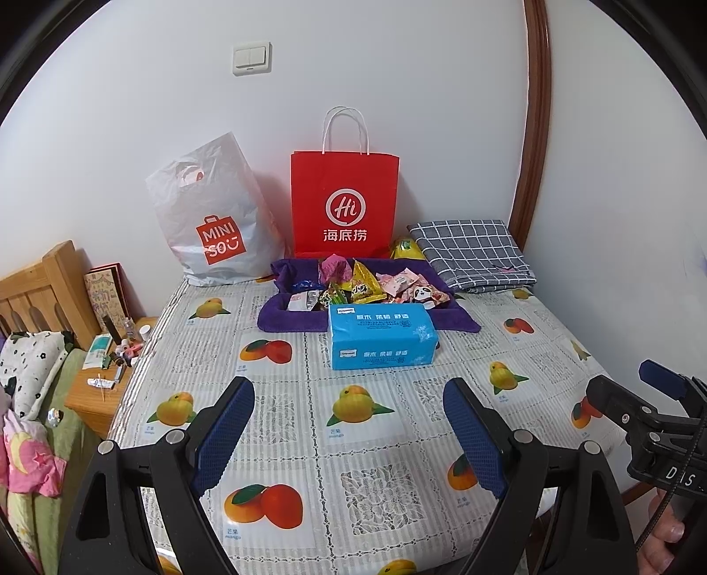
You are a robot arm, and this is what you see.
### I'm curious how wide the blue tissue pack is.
~0.10 m

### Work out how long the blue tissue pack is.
~0.15 m

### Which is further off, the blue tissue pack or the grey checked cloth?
The grey checked cloth

